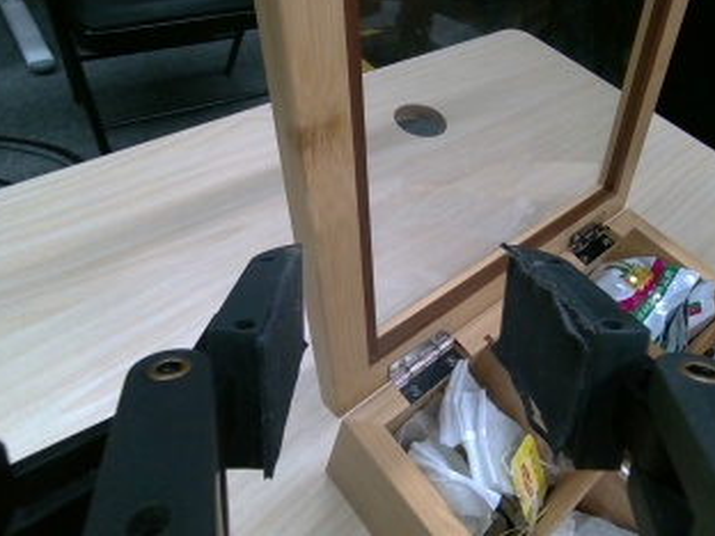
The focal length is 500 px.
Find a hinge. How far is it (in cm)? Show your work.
Position in the image: (415, 372)
Opposite edges: (416, 351), (439, 379)
Apparent size = √((439 − 416)² + (379 − 351)²) = 36 px
Actual size ≈ 1.6 cm
Depth = focal length × actual size / apparent size = 500 × 1.6 / 36 = 22.2 cm
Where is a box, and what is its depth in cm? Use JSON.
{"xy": [535, 129], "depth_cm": 22.3}
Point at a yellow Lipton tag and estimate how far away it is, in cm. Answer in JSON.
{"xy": [528, 473], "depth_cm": 21.1}
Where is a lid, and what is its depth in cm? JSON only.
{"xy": [459, 152], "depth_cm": 19.0}
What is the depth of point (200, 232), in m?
0.34
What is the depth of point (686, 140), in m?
0.50
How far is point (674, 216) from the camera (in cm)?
42.6
